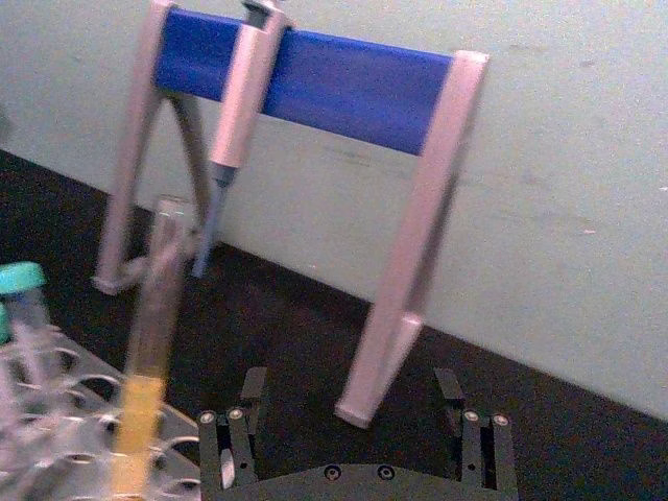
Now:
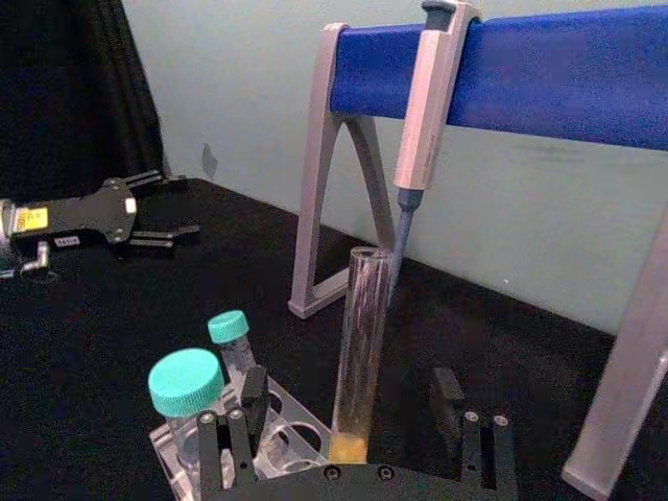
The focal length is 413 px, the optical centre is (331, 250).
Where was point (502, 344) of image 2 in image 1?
[302, 317]
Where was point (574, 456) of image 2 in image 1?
[343, 394]
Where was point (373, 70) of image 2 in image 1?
[198, 52]
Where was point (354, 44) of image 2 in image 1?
[181, 24]
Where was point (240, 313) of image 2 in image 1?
[33, 264]
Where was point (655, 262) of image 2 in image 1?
[402, 236]
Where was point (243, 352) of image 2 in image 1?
[34, 304]
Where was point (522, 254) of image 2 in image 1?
[324, 241]
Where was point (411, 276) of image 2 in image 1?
[226, 258]
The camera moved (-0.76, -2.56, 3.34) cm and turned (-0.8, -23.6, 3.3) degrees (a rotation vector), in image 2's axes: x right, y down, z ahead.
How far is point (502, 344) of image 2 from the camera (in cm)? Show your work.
In image 1: (302, 317)
Lens distortion: small
Corrected for the turn = (302, 317) rotated by (0.8, 23.6, -3.3) degrees = (482, 311)
Disparity in y = 311 − 344 = -33 px
Pixels from centre = 311 − 250 = 61 px
Depth = (focal length × move down − pixels from centre × move ahead) / disparity = (413 × (-2.56) − 61 × 3.34) / (-33) = (-1057.28 − 203.74) / (-33) = -1261.02 / (-33) = 38.2 cm
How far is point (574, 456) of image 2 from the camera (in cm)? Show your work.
In image 1: (343, 394)
Lens distortion: small
Corrected for the turn = (343, 394) rotated by (0.8, 23.6, -3.3) degrees = (535, 397)
Disparity in y = 397 − 456 = -59 px
Pixels from centre = 397 − 250 = 147 px
Depth = (focal length × move down − pixels from centre × move ahead) / disparity = (413 × (-2.56) − 147 × 3.34) / (-59) = (-1057.28 − 490.98) / (-59) = -1548.26 / (-59) = 26.2 cm
